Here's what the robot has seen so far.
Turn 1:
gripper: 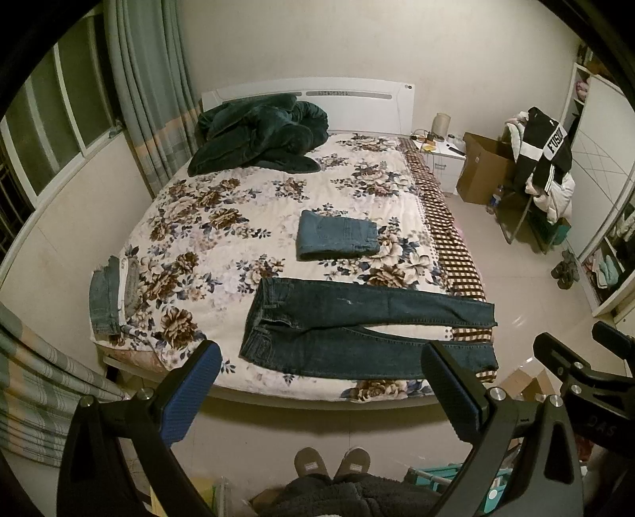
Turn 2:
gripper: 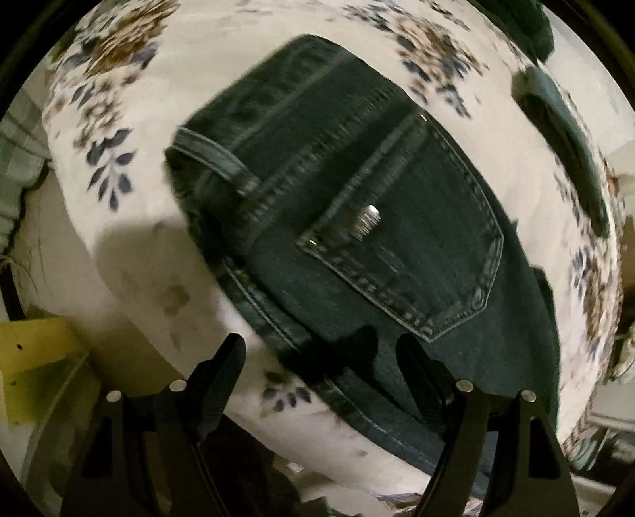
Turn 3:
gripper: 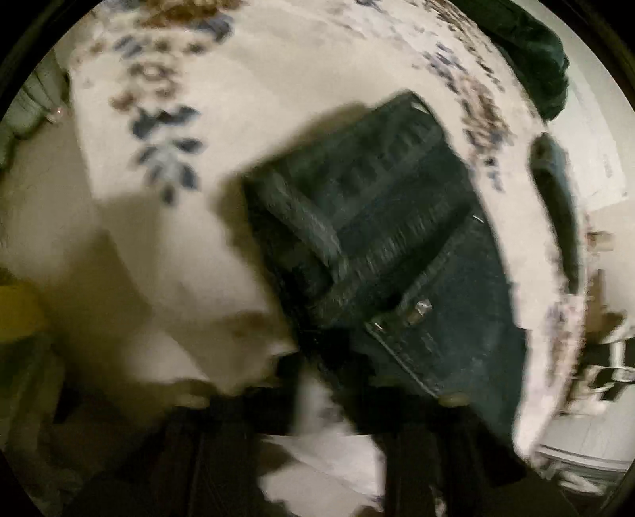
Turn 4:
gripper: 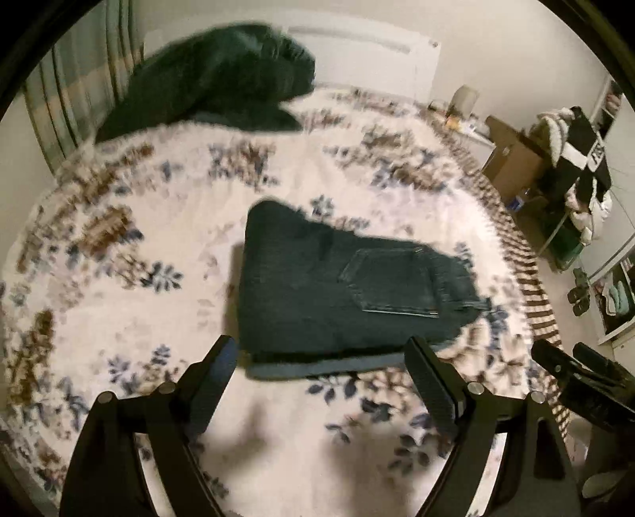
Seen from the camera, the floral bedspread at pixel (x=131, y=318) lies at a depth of 1.0 ft.
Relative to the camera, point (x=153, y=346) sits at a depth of 0.9 ft.
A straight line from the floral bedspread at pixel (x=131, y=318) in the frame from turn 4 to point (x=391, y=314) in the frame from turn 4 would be 1.2 ft long.
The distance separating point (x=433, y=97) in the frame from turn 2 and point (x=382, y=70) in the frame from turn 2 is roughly 0.2 ft.
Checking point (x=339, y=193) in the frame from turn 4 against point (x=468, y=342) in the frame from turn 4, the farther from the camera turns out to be point (x=339, y=193) in the frame from turn 4.
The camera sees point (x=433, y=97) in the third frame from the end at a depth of 0.6 ft.
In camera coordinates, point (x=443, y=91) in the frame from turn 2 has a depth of 0.7 ft.
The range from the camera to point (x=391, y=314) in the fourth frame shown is 0.9 ft.
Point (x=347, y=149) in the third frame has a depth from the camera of 0.4 ft.
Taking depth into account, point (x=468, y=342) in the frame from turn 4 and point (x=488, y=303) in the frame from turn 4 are 0.3 ft apart.
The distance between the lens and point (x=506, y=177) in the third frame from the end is 0.7 ft.
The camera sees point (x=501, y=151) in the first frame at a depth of 5.3 ft.
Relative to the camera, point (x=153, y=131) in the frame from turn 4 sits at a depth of 1.9 ft.
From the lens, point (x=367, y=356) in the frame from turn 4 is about 0.9 ft away.
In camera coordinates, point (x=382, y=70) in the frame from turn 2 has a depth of 0.6 ft.
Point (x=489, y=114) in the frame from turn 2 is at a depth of 0.7 ft.
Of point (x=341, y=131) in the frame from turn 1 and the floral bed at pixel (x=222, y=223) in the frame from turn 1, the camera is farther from point (x=341, y=131) in the frame from turn 1.
